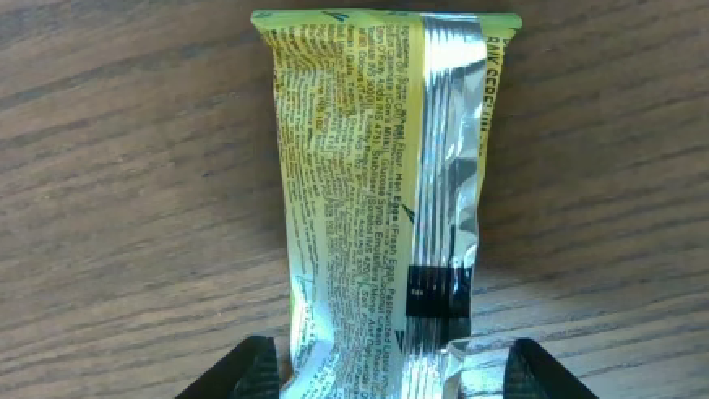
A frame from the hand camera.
camera range to the point at (x=265, y=161) = 13.6 cm
the point at (x=422, y=211) depth from viewpoint = 10.4 cm
the point at (x=667, y=372) observed depth = 12.4 cm
measured distance the point at (x=412, y=65) to the point at (x=422, y=211) = 2.8 cm
closest between the point at (x=268, y=370) and the point at (x=203, y=393) = the point at (x=203, y=393)
direct distance the point at (x=667, y=372)–the point at (x=151, y=197) = 13.8 cm
